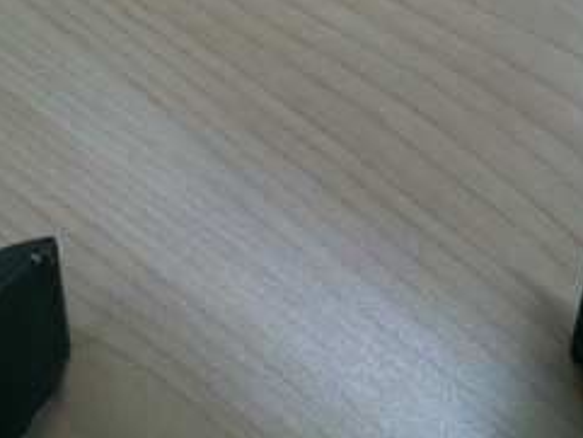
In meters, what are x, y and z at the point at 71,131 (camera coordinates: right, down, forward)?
(-0.051, -0.020, 0.119)

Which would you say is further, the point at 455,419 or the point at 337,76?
the point at 337,76

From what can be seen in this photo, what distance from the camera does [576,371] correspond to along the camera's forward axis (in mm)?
98

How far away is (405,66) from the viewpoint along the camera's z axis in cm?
13.0

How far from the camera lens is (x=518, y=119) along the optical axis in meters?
0.124

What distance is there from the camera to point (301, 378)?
0.313 feet

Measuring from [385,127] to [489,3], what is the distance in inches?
2.00

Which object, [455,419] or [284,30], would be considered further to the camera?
[284,30]

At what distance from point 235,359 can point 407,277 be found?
0.122 feet

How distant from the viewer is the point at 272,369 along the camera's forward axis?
96mm

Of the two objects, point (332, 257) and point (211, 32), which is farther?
point (211, 32)

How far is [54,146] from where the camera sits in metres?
0.117

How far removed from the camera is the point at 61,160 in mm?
115

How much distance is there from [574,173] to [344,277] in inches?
2.25

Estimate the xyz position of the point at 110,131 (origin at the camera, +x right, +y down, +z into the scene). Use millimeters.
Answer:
(-42, -20, 119)

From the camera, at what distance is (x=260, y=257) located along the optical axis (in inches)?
4.17

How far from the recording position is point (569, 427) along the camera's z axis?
93 millimetres

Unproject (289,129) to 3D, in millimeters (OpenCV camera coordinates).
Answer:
(-1, -20, 120)

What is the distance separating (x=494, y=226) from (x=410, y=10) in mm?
64

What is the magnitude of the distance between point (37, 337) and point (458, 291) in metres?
0.076
